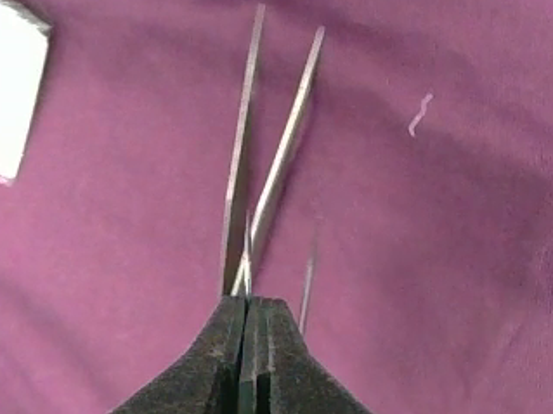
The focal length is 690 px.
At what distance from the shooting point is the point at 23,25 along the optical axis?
0.672 ft

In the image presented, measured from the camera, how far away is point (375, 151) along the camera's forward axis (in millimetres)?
175

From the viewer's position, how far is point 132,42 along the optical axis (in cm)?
19.8

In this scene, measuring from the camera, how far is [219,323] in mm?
126

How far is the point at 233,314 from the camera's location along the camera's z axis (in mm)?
131

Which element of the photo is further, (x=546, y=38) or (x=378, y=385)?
(x=378, y=385)

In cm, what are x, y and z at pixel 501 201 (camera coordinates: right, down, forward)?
(5.4, -0.1, 16.4)

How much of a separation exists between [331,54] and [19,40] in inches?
3.93

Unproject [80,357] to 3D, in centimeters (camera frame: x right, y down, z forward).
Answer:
(-7.5, 5.8, 26.1)

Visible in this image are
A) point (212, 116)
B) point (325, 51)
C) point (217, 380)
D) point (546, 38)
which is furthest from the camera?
point (212, 116)

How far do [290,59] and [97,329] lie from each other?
131 mm

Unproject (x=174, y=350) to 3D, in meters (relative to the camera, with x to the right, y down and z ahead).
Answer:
(-0.035, 0.050, 0.236)

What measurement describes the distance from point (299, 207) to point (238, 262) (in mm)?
29

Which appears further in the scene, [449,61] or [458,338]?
[458,338]

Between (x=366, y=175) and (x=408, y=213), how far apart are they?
1.5cm

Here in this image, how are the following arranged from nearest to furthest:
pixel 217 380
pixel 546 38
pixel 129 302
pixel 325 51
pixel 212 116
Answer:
pixel 217 380, pixel 546 38, pixel 325 51, pixel 212 116, pixel 129 302

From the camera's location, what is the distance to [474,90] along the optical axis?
0.516 feet

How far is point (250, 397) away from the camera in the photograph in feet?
0.296

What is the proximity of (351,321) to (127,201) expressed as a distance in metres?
0.082

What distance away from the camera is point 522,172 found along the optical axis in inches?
6.25

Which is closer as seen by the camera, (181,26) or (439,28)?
(439,28)

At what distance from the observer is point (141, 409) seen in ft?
0.284

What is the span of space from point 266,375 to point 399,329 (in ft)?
0.330
